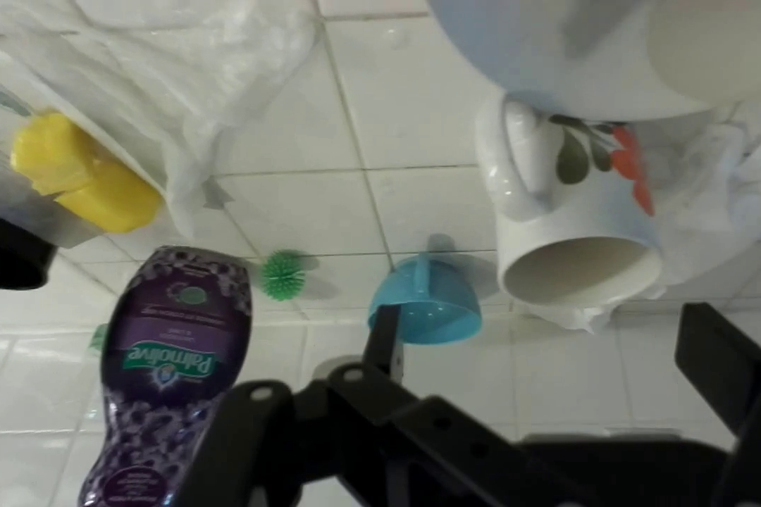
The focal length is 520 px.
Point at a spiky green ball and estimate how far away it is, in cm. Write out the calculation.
Location: (282, 274)
Opposite edges: (282, 251), (282, 300)
Apparent size = 300 - 251 = 49 px
Actual size ≈ 4.3 cm
Depth = focal length * actual size / apparent size = 520 * 4.3 / 49 = 45.6 cm
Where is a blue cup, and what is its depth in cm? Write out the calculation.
Location: (430, 320)
Opposite edges: (382, 281), (480, 329)
Apparent size = sqrt((480 - 382)^2 + (329 - 281)^2) = 109 px
Actual size ≈ 9.8 cm
Depth = focal length * actual size / apparent size = 520 * 9.8 / 109 = 46.8 cm
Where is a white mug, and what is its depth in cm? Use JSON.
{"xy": [578, 205], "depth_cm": 26.3}
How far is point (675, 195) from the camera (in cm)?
32.8
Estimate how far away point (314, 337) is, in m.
0.56
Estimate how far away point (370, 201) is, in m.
0.38
